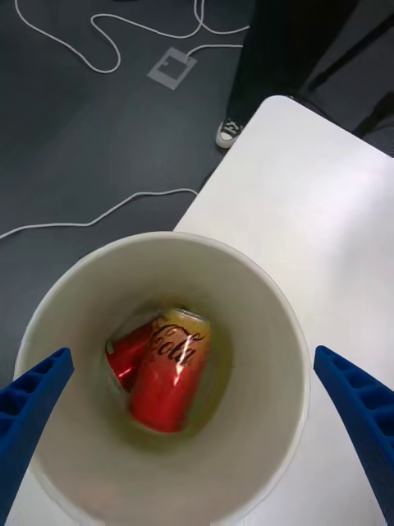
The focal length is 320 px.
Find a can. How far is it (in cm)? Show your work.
Position in the image: (178, 349)
Edges: (153, 429), (188, 313)
Size in pixels = sqrt((188 - 153)**2 + (429 - 313)**2) = 121 px
Actual size ~ 13.2 cm
Distance = focal length * actual size / size in pixels = 320 * 13.2 / 121 = 34.9 cm
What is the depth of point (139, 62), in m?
1.573
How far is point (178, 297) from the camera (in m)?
0.402
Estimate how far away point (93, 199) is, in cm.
134.1
